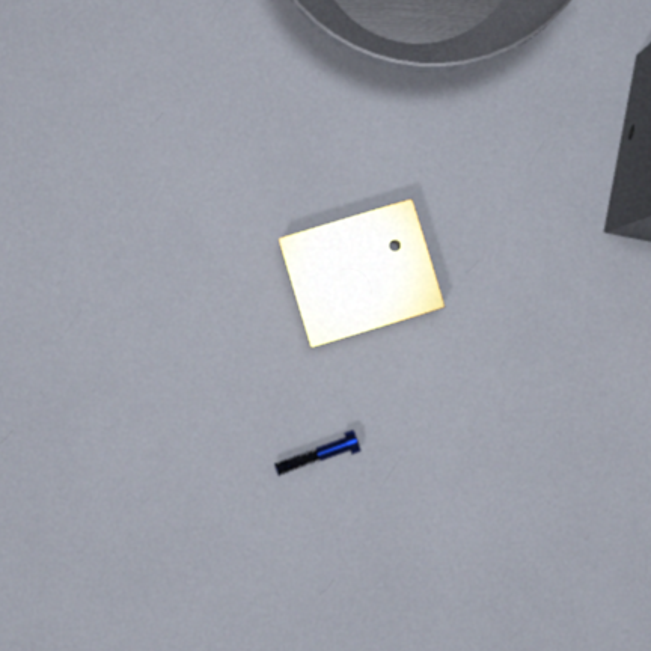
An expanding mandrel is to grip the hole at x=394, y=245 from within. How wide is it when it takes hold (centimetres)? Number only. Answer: 0.7
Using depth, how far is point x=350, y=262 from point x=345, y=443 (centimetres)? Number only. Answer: 9.3
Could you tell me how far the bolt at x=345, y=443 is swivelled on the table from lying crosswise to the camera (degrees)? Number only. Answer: 20
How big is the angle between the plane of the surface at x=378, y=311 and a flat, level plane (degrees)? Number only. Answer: 0
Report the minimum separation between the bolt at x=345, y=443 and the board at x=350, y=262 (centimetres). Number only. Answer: 4.7
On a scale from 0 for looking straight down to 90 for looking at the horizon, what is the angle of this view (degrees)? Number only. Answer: 1
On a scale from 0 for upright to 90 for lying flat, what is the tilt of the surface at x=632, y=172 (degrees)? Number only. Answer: 0
